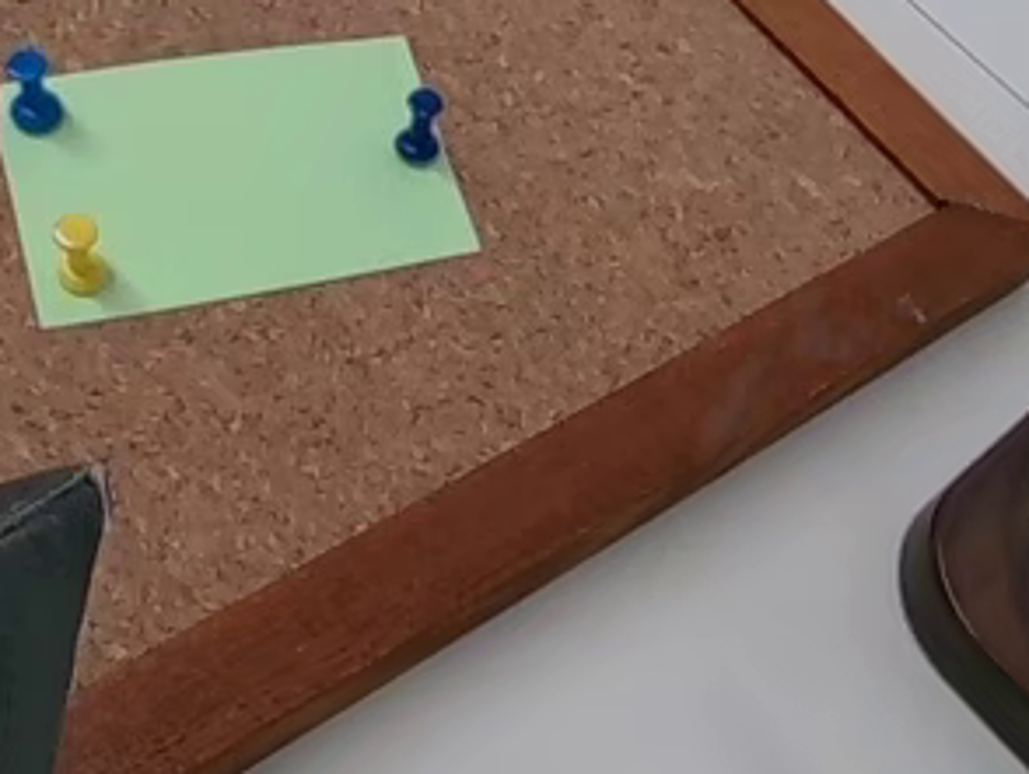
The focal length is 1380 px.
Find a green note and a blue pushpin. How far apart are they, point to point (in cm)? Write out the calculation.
Green note: at (236, 176), depth ≈ 23.5 cm
Blue pushpin: at (33, 106), depth ≈ 23.0 cm
Difference in the image plane ≈ 3.5 cm
Depth difference = 23.5 - 23.0 = 0.5 cm
Distance = √(difference in the image plane² + depth difference²) = √(3.5² + 0.5²) = 3.5 cm
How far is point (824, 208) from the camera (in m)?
0.257
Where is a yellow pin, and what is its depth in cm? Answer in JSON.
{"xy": [71, 232], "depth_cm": 20.8}
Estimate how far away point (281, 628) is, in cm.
19.2
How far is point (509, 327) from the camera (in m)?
0.230
